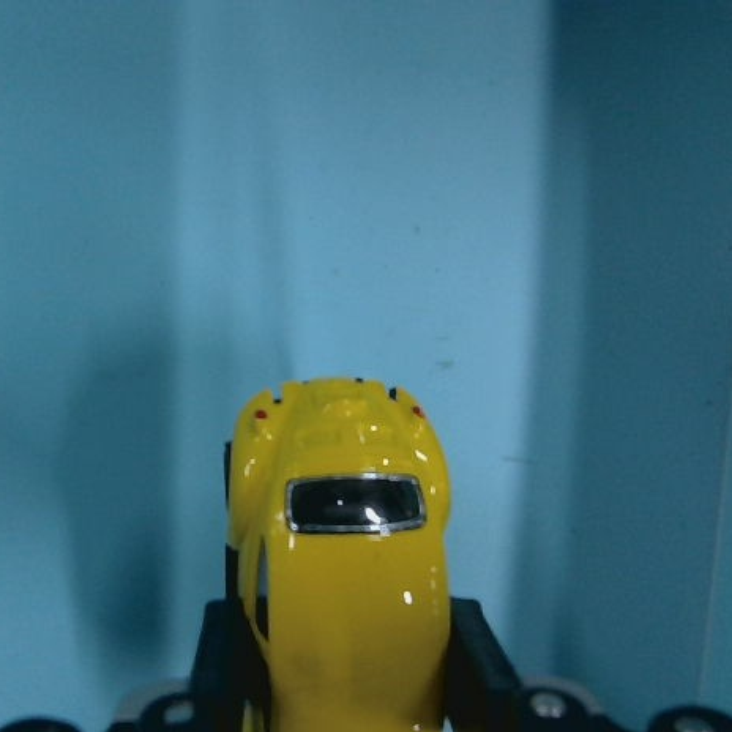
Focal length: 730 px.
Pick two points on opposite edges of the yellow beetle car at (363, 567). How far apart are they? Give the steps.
True size ~ 4.5 cm
Opposite edges: (229, 567), (445, 567)
Size in the image = 445 - 229 = 216 px
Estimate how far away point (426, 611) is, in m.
0.133
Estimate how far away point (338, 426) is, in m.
0.143
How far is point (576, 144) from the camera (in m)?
0.198
